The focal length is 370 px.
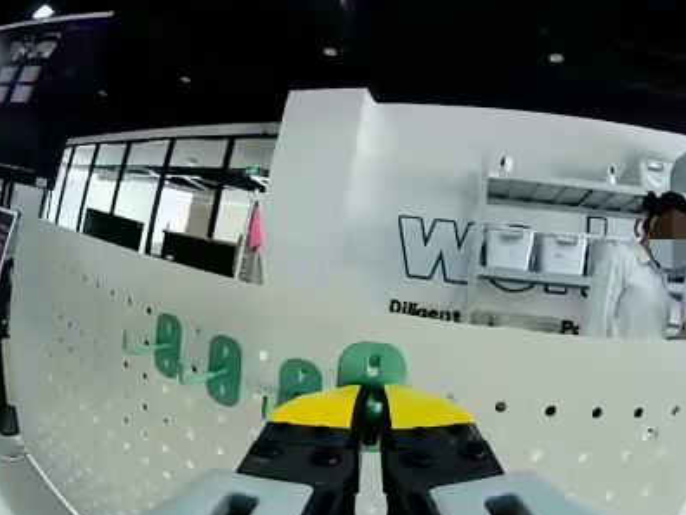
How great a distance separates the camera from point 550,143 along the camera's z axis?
2371mm

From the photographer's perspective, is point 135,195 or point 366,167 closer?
point 366,167

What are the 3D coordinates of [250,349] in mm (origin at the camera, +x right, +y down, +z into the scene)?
(-54, 54, 206)

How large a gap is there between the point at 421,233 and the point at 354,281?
0.64 meters

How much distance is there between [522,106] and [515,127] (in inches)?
9.05

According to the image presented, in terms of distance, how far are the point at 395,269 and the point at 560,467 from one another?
262.8cm

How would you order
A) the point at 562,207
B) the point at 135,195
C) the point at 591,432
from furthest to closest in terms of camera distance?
the point at 135,195, the point at 562,207, the point at 591,432

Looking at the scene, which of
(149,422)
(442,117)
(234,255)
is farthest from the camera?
(234,255)

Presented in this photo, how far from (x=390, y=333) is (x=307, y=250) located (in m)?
2.59

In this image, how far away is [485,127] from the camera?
2572 mm

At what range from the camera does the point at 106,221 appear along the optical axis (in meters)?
2.56

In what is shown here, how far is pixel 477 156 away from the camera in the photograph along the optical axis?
2584 mm

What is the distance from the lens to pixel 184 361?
8.77 inches

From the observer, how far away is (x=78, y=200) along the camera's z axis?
15.673ft

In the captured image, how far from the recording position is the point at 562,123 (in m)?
2.34

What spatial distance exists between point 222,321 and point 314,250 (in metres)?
2.52

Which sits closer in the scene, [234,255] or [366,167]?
[366,167]

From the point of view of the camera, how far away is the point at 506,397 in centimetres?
15.7

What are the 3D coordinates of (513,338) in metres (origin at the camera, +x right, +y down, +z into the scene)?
(0.080, 0.041, 0.159)

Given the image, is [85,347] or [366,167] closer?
[85,347]

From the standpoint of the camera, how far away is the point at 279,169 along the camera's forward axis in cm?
290.6

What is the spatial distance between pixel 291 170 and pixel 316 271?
83.3 cm

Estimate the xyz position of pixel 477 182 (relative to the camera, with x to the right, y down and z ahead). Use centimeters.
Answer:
(100.4, -54.5, 257.5)
